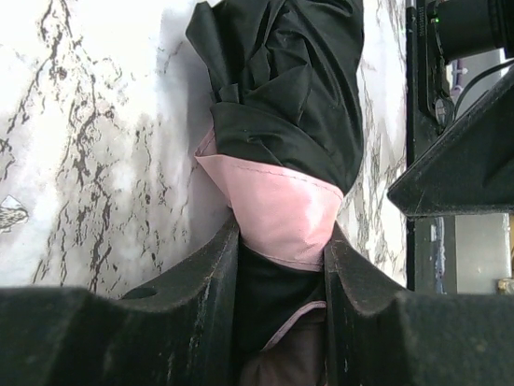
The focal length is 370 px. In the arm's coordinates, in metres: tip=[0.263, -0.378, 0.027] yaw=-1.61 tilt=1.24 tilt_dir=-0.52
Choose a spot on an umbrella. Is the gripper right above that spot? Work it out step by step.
Umbrella: pixel (280, 45)
Going straight down, the gripper lands at: (251, 226)
Offset right in the picture: about -0.027 m, after correcting for the viewing angle (in raw pixels, the point is right of the landing spot)
Offset up in the picture: about 0.060 m
Picture right, in the arm's axes = (cos(yaw), sin(yaw)) = (cos(-1.61), sin(-1.61)) = (-0.039, -0.999)
Picture up, in the arm's axes = (-sin(yaw), cos(yaw)) = (0.999, -0.039)
Move = offset right * picture right + offset up * picture up = -0.027 * (-0.039, -0.999) + 0.060 * (0.999, -0.039) = (0.061, 0.025) m
New position = tip + move = (0.263, -0.378) + (0.061, 0.025) = (0.324, -0.353) m
Distance to move = sqrt(0.061^2 + 0.025^2) = 0.066 m
Lined up (within 0.02 m)? 0.066 >= 0.02, so no
